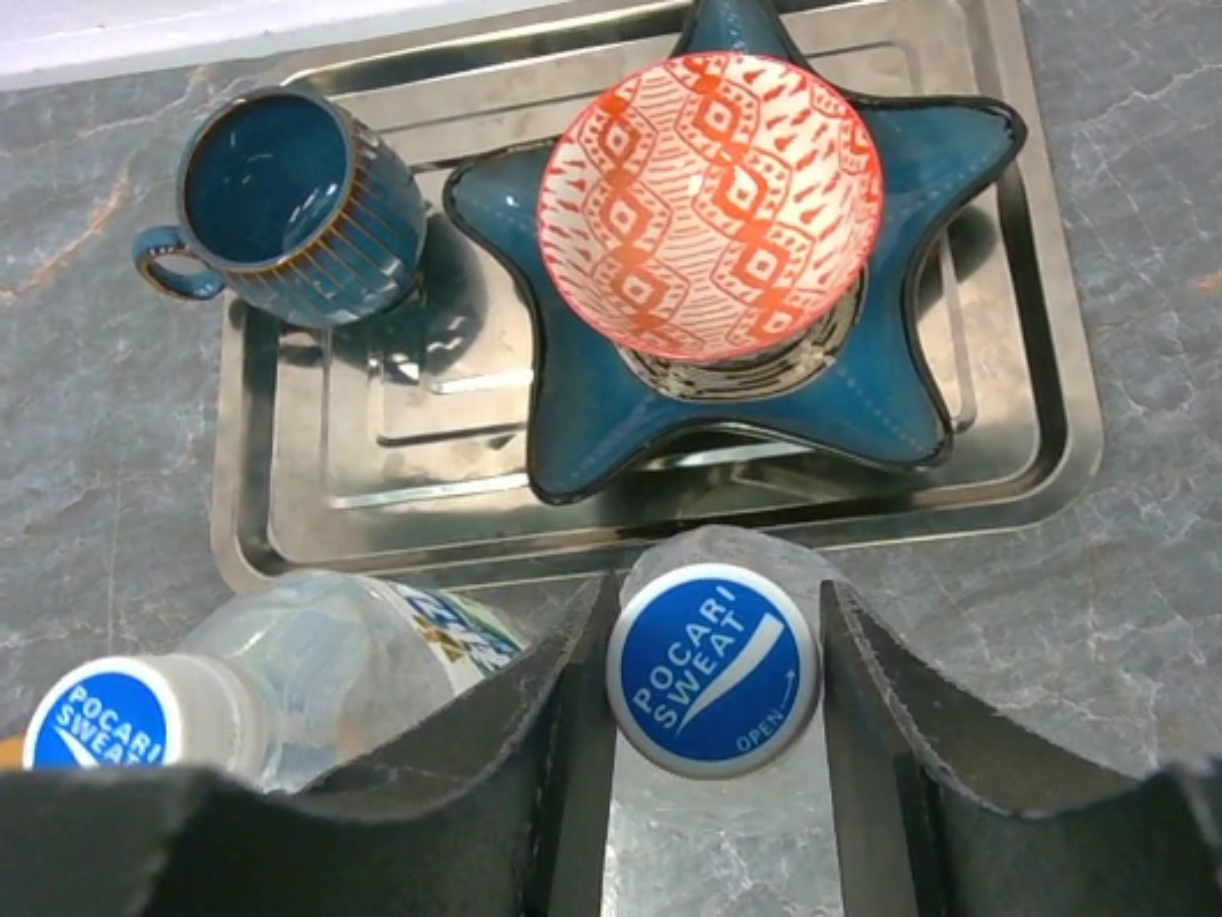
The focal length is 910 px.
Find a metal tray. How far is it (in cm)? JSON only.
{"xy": [373, 440], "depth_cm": 37.4}
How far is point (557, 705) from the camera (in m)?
0.098
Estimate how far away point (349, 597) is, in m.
0.200
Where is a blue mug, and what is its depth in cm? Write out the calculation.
Location: (301, 209)
Opposite edges: (263, 310), (313, 94)
Apparent span = sqrt((313 - 263)^2 + (310 - 94)^2) = 222 px
Physical span: about 8.5 cm
Depth = focal length * physical span / apparent span = 910 * 8.5 / 222 = 34.8 cm
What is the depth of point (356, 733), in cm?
18.2
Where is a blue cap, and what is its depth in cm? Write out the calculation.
Location: (710, 654)
Opposite edges: (713, 564), (713, 777)
Apparent span = 777 - 564 = 213 px
Physical span: about 2.8 cm
Depth = focal length * physical span / apparent span = 910 * 2.8 / 213 = 12.0 cm
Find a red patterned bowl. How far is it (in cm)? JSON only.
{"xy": [710, 197], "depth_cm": 35.2}
